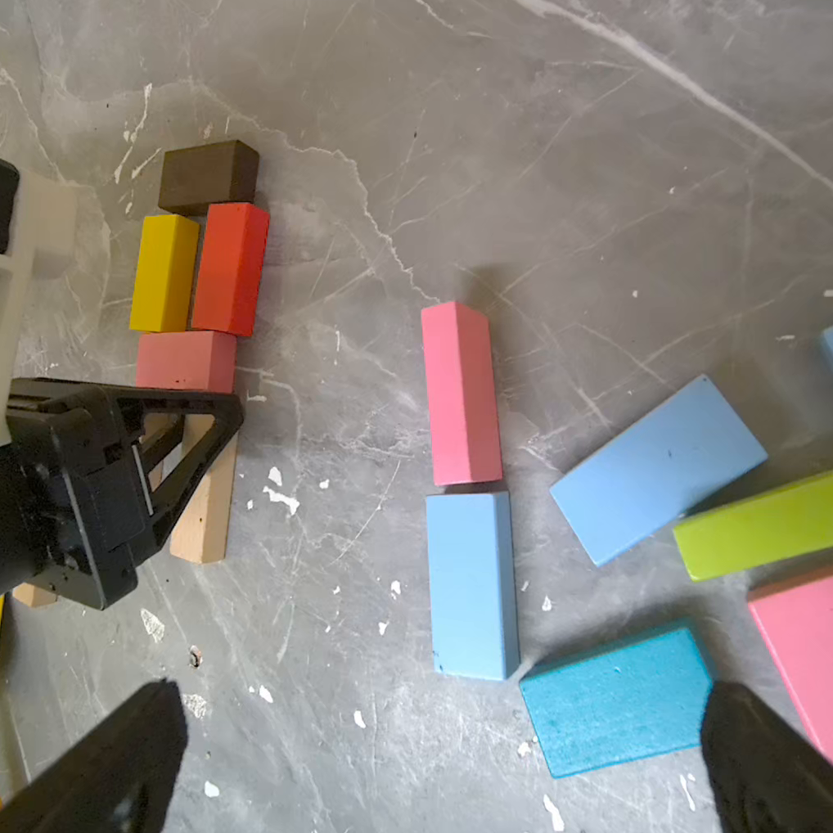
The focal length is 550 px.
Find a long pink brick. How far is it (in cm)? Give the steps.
Location: (460, 380)
Edge pixels: (454, 302), (468, 482)
Apparent span = √((468 - 454)² + (482 - 302)²) = 181 px
Physical span ≈ 5.9 cm
Distance = focal length × physical span / apparent span = 550 × 5.9 / 181 = 17.9 cm
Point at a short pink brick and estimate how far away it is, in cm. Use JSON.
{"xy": [182, 359], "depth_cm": 28.5}
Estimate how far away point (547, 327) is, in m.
0.209
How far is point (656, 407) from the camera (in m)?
0.173
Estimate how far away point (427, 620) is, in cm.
22.2
